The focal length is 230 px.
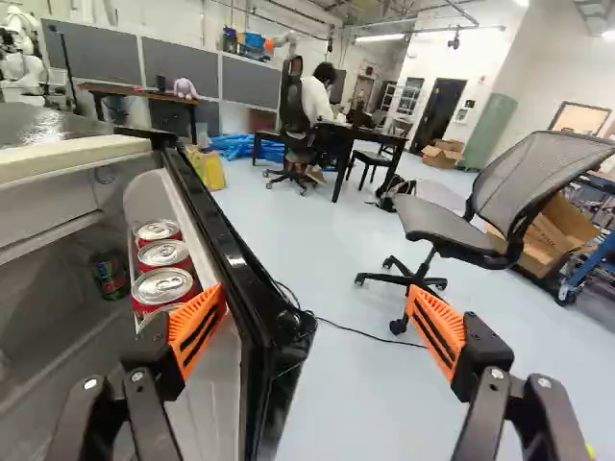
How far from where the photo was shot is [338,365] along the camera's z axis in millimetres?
974

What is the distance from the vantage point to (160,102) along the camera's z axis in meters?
2.751

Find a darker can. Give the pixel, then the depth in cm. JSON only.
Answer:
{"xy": [109, 276], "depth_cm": 51.9}

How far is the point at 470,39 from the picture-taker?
5.229 meters

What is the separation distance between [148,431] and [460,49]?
7.925 m

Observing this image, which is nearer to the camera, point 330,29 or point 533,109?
point 533,109

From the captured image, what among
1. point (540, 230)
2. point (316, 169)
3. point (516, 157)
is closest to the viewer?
point (516, 157)

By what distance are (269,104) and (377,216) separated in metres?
2.577

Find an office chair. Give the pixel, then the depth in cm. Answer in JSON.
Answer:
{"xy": [446, 229], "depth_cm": 105.7}

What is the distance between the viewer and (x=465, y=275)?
5.980 ft

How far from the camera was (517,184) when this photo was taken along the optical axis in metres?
1.016

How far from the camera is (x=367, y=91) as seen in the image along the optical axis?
7.423 metres

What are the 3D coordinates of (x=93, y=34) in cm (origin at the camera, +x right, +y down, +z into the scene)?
(-226.0, -207.8, 218.9)

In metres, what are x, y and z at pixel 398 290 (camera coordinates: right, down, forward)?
(0.524, 0.331, 1.485)

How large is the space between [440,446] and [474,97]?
275.34 inches

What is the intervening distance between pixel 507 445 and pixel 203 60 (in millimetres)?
4275

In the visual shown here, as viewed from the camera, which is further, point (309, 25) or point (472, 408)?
point (309, 25)

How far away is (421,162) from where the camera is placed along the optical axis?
616.6cm

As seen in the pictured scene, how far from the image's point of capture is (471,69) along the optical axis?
5326 millimetres
